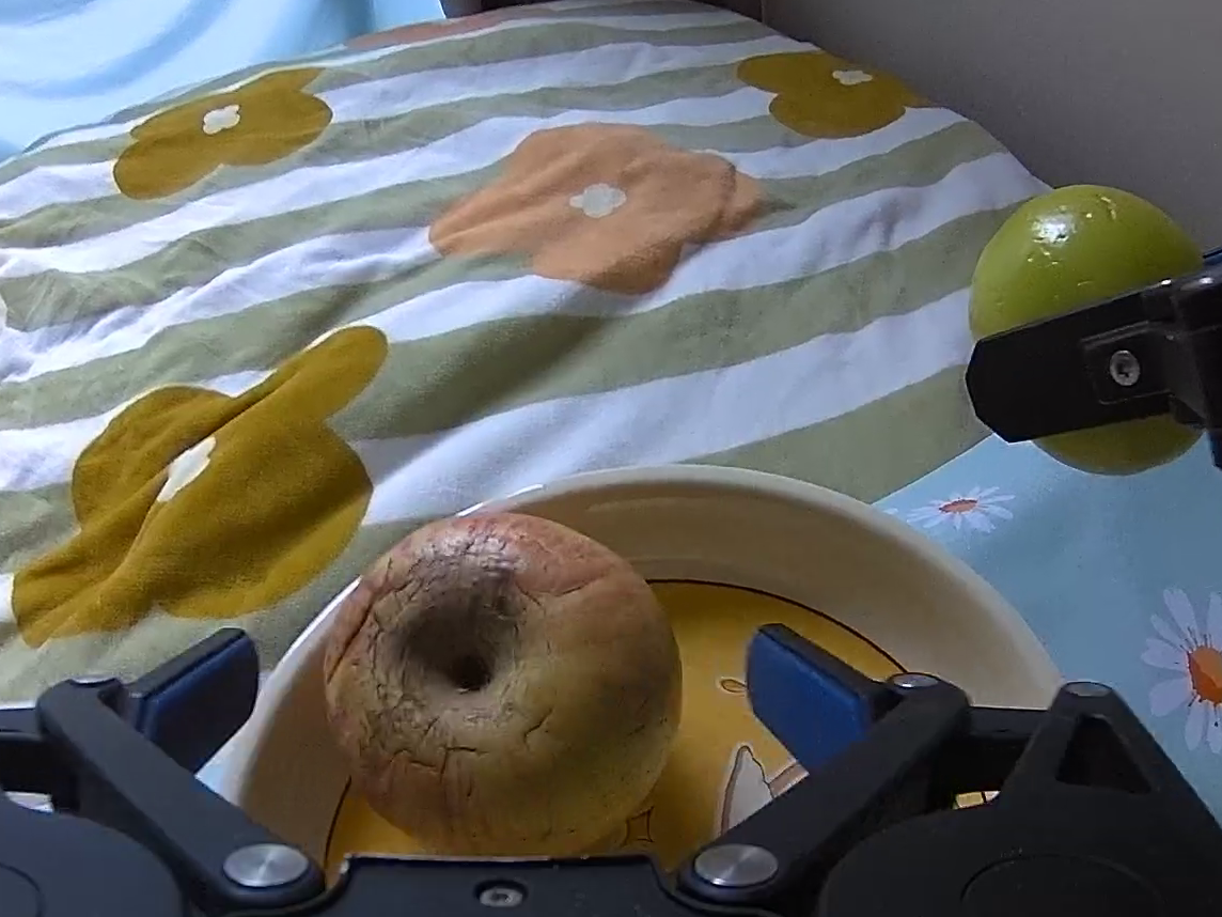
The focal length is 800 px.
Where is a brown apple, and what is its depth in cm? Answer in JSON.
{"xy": [504, 681], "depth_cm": 13.7}
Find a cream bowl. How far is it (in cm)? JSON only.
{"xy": [886, 531], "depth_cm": 18.1}
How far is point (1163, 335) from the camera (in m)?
0.074
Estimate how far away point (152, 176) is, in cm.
77.5
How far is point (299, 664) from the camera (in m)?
0.171
